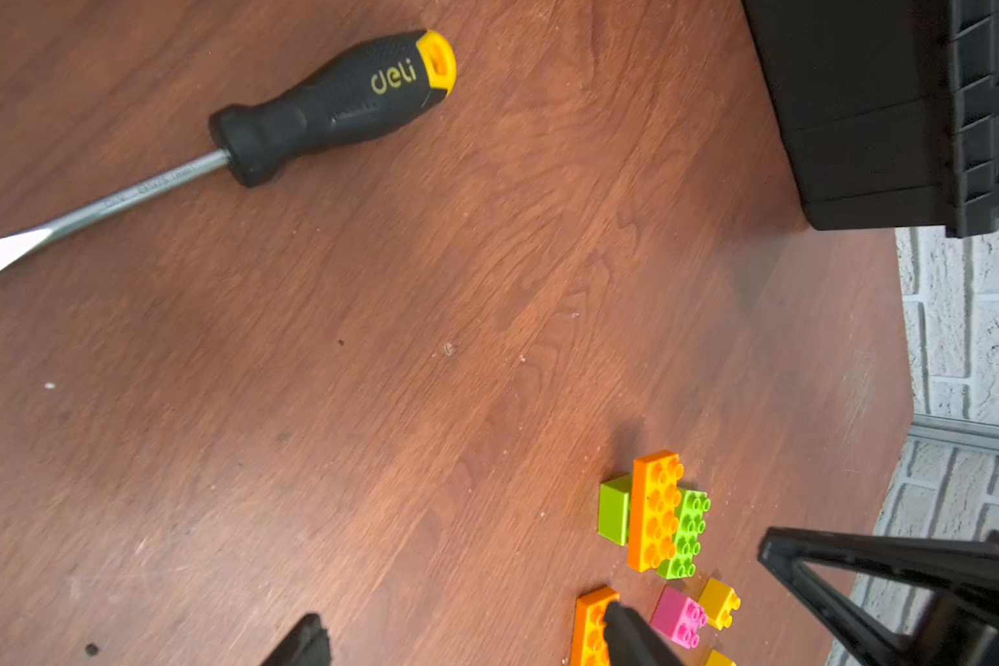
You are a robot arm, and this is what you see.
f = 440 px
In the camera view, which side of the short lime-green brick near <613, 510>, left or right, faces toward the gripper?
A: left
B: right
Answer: A: left
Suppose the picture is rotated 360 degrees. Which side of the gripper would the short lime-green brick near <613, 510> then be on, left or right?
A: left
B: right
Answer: B: right
